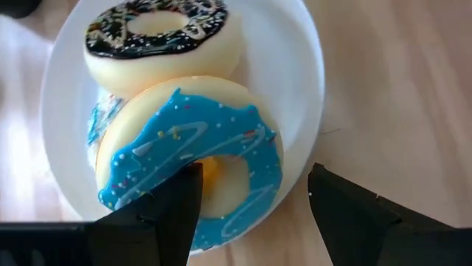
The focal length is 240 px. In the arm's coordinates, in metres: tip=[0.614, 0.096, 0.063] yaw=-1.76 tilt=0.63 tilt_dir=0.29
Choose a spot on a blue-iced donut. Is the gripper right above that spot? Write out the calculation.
Blue-iced donut: pixel (196, 151)
Spot straight below the gripper: (260, 177)
Error right in the image ≈ -0.017 m
Error up in the image ≈ 0.009 m
Image right, in the arm's axes = (cos(yaw), sin(yaw)) = (cos(-1.76), sin(-1.76)) = (-0.188, -0.982)
Image up, in the arm's axes = (-sin(yaw), cos(yaw)) = (0.982, -0.188)
Move = error right × image right + error up × image up = -0.017 × (-0.188, -0.982) + 0.009 × (0.982, -0.188) = (0.012, 0.015) m
Target = tip + move = (0.614, 0.096) + (0.012, 0.015) = (0.626, 0.111) m
Length of the move = √(0.012² + 0.015²) = 0.019 m
Lined up (within 0.02 m)? 0.019 < 0.02, so yes
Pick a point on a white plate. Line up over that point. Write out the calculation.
White plate: pixel (310, 81)
Spot straight below the gripper: (260, 177)
Error right in the image ≈ 0.024 m
Error up in the image ≈ 0.055 m
Image right, in the arm's axes = (cos(yaw), sin(yaw)) = (cos(-1.76), sin(-1.76)) = (-0.188, -0.982)
Image up, in the arm's axes = (-sin(yaw), cos(yaw)) = (0.982, -0.188)
Move = error right × image right + error up × image up = 0.024 × (-0.188, -0.982) + 0.055 × (0.982, -0.188) = (0.049, -0.034) m
Target = tip + move = (0.614, 0.096) + (0.049, -0.034) = (0.663, 0.062) m
Length of the move = √(0.049² + (-0.034)²) = 0.060 m
Already lined up (within 0.02 m)? 0.060 ≥ 0.02, so no
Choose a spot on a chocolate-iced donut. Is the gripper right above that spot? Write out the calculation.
Chocolate-iced donut: pixel (159, 37)
Spot straight below the gripper: (260, 177)
Error right in the image ≈ -0.033 m
Error up in the image ≈ 0.058 m
Image right, in the arm's axes = (cos(yaw), sin(yaw)) = (cos(-1.76), sin(-1.76)) = (-0.188, -0.982)
Image up, in the arm's axes = (-sin(yaw), cos(yaw)) = (0.982, -0.188)
Move = error right × image right + error up × image up = -0.033 × (-0.188, -0.982) + 0.058 × (0.982, -0.188) = (0.063, 0.022) m
Target = tip + move = (0.614, 0.096) + (0.063, 0.022) = (0.677, 0.118) m
Length of the move = √(0.063² + 0.022²) = 0.067 m
Lined up (within 0.02 m)? 0.067 ≥ 0.02, so no
